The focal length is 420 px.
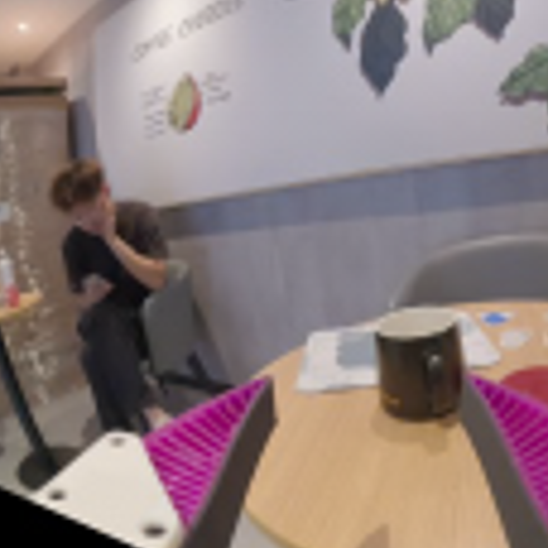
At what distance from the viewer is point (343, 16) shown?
4.253 ft

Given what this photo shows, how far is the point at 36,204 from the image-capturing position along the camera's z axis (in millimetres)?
2293

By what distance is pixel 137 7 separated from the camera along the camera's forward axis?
1.867 metres

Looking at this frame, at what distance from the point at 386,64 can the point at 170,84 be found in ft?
3.529

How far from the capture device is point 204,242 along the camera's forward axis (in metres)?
1.992

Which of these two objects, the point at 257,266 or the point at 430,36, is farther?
the point at 257,266

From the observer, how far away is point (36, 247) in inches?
91.19

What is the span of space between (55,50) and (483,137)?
2.914 meters

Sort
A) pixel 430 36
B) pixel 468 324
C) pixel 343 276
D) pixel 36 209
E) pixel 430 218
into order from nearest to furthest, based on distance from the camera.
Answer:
pixel 468 324 < pixel 430 36 < pixel 430 218 < pixel 343 276 < pixel 36 209

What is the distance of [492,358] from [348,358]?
195 millimetres

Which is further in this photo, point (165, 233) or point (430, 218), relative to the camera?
point (165, 233)

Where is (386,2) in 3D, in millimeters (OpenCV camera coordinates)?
(351, -933, 1194)

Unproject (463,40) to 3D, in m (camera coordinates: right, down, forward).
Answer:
(0.584, -0.749, 1.100)

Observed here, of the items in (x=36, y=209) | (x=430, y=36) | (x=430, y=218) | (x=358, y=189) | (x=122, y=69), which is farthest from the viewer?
(x=36, y=209)

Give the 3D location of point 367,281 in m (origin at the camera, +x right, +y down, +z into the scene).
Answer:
(0.354, 0.030, 1.581)

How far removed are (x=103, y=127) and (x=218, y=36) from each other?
3.224ft

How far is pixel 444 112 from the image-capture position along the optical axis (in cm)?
121.1

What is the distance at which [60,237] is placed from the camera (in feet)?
8.041

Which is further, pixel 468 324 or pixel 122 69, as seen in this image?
pixel 122 69

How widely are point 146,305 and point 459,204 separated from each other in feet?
3.958

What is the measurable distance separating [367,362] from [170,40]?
1860 mm

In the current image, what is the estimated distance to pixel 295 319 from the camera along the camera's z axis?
183.2 centimetres

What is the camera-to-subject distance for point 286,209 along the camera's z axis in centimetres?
168.8
